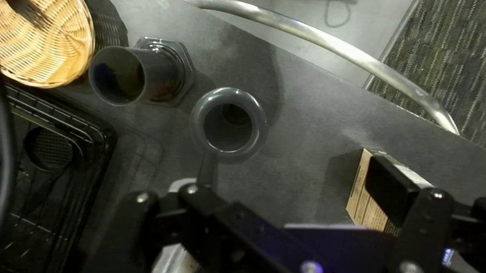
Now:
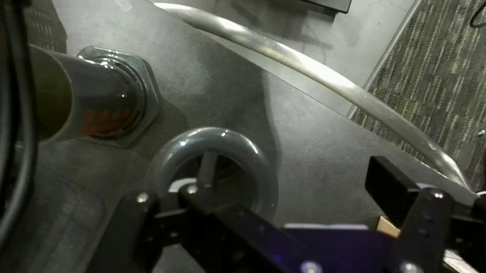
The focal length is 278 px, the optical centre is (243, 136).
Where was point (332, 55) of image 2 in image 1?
[356, 9]
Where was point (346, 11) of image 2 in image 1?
out of view
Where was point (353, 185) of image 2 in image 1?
[341, 126]
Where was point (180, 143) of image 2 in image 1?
[207, 98]
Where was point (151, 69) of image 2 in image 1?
[186, 50]
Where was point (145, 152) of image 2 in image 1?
[187, 109]
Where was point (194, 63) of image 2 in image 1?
[216, 42]
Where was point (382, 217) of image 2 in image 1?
[365, 149]
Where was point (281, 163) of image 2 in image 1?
[284, 112]
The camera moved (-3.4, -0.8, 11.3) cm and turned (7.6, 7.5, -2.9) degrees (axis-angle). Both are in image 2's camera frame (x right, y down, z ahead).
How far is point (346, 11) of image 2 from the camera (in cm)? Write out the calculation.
In image 1: out of view, so can't triangulate
Estimated depth: about 107.8 cm
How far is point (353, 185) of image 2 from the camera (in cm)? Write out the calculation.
In image 1: (341, 126)
Lens distortion: small
With the camera's turn undone = (341, 126) rotated by (-7.6, -7.5, 2.9) degrees = (301, 167)
Parallax in x = 301 - 353 = -52 px
Pixels from centre = 301 - 243 = 58 px
Depth = (focal length * move right - pixels from centre * move ahead) / parallax = (278 * (-3.4) - 58 * 11.3) / (-52) = (-945.2 - 655.4) / (-52) = -1600.6 / (-52) = 30.8 cm
